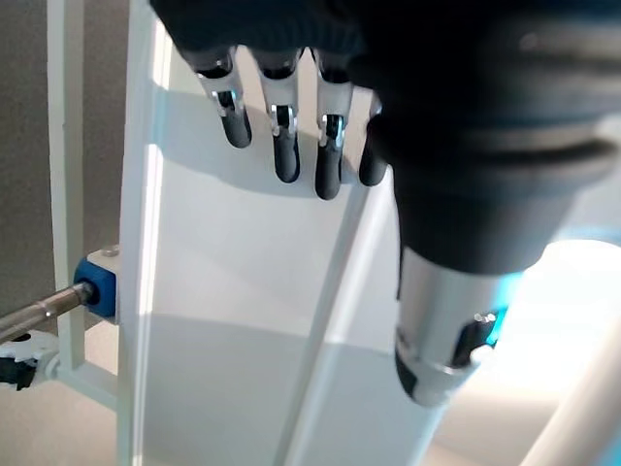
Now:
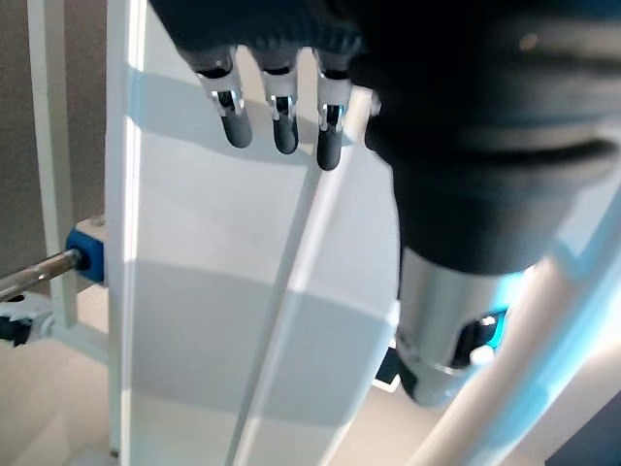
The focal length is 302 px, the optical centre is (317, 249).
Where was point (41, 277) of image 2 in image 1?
[48, 314]
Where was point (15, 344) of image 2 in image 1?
[18, 387]
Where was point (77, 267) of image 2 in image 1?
[86, 302]
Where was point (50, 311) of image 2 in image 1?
[57, 351]
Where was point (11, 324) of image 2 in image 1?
[15, 366]
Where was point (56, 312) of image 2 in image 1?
[62, 352]
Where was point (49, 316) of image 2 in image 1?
[55, 357]
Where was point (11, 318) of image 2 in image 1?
[16, 359]
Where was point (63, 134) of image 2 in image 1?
[78, 165]
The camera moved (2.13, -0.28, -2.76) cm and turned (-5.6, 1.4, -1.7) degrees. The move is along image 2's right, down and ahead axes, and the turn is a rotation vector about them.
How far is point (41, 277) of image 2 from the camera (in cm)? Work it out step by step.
Same point in image 1: (48, 314)
Lens distortion: small
Without the rotation = (48, 314) rotated by (5.6, -1.4, 1.7) degrees = (37, 277)
Shift in x = 37 − 41 = -4 px, too small to triangulate
Estimated depth ≈ 25.3 cm
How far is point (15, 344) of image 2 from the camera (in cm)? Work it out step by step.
Same point in image 1: (18, 387)
Lens distortion: small
Without the rotation = (18, 387) rotated by (5.6, -1.4, 1.7) degrees = (11, 347)
Shift in x = 11 − 15 = -4 px, too small to triangulate
Estimated depth ≈ 45.3 cm
